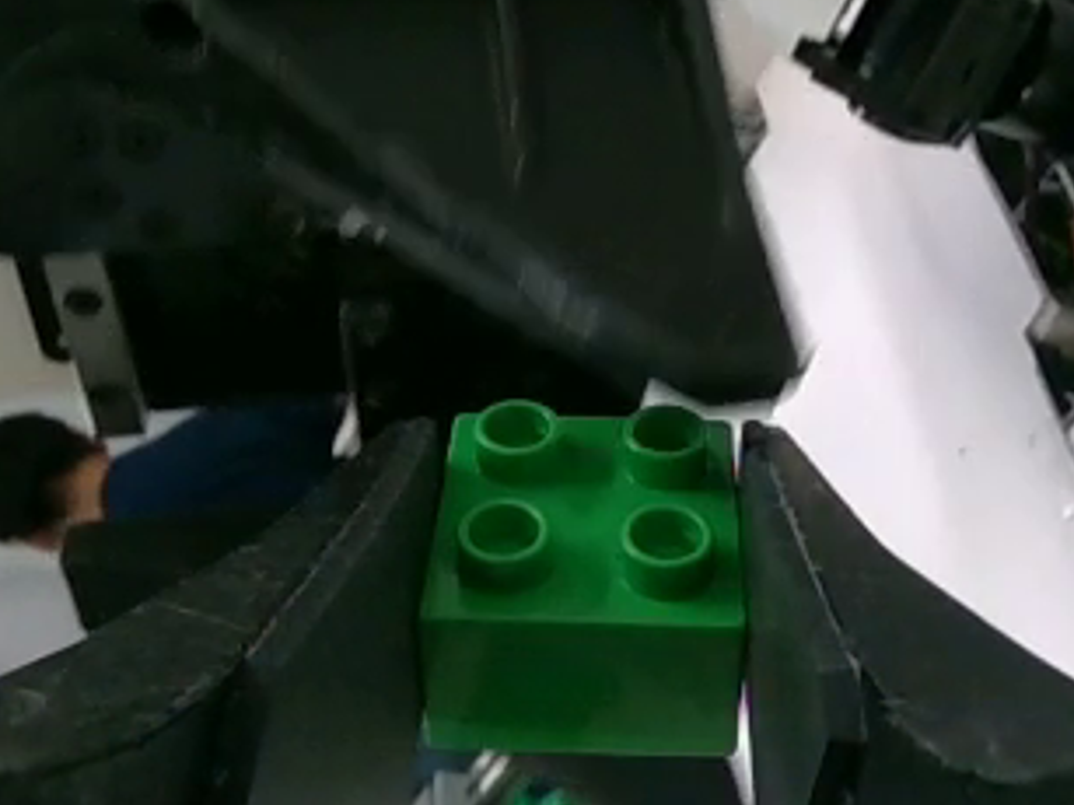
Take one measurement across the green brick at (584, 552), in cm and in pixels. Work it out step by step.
True size ≈ 3.4 cm
Opposite edges: (579, 750), (588, 421)
Size in pixels = √((588 − 579)² + (750 − 421)²) = 329 px
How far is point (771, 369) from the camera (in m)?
0.128
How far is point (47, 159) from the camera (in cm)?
19.3
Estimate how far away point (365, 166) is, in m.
0.149
